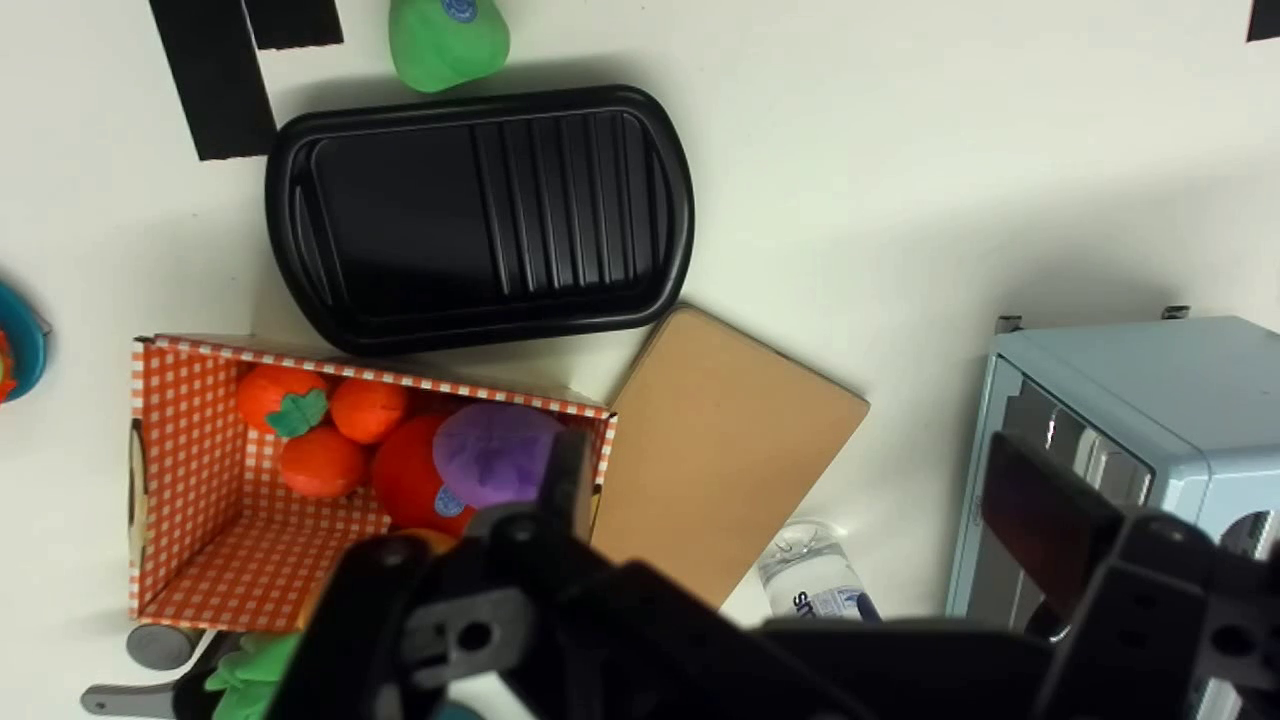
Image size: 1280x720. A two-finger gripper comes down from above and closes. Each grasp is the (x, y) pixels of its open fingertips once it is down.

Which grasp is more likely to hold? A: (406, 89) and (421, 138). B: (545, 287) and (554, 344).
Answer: A

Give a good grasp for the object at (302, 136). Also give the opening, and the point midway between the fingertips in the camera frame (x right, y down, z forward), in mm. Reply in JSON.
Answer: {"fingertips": [[472, 61], [484, 155]], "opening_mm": 54, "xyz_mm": [-100, -153, 445]}

